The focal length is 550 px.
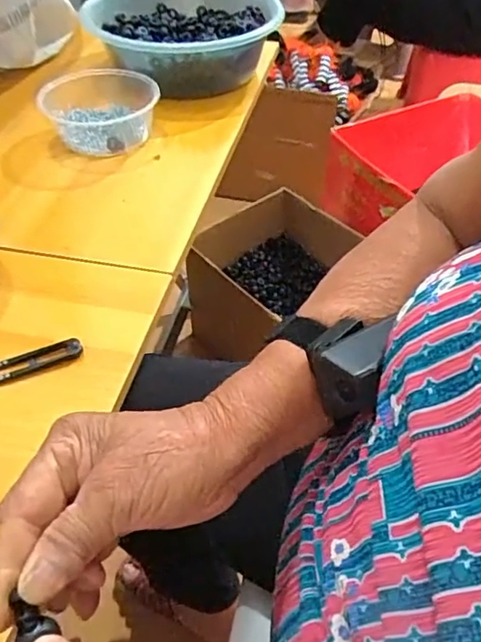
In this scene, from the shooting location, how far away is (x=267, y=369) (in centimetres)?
28.7

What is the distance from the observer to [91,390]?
44.6cm

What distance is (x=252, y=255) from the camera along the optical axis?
109.6 cm

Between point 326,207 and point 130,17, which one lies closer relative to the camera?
point 130,17

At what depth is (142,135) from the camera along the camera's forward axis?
2.383 ft

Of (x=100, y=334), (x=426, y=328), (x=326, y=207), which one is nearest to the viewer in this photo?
(x=426, y=328)

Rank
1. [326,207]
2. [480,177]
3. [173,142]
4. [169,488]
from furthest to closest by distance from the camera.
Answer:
[326,207], [173,142], [480,177], [169,488]

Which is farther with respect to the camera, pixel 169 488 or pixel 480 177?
pixel 480 177

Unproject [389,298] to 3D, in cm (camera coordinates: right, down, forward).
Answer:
(8.4, -1.3, 30.6)

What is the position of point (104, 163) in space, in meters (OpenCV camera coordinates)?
(-0.163, -0.189, 0.668)

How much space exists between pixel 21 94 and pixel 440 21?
1.118 m

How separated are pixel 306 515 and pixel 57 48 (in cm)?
81.5

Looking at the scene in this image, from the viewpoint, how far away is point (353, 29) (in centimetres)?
149.7

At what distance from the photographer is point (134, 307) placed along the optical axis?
1.658 ft

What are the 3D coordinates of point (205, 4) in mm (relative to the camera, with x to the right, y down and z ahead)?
(-54, -504, 888)

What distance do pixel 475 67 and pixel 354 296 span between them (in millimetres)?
1492

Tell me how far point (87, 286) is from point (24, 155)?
0.845 feet

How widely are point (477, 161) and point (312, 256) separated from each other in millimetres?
836

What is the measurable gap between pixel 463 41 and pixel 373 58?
65.1 centimetres

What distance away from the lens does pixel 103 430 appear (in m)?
0.258

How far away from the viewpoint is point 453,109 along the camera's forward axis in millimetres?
1141

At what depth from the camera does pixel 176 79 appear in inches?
31.31

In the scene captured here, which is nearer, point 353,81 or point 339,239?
point 339,239
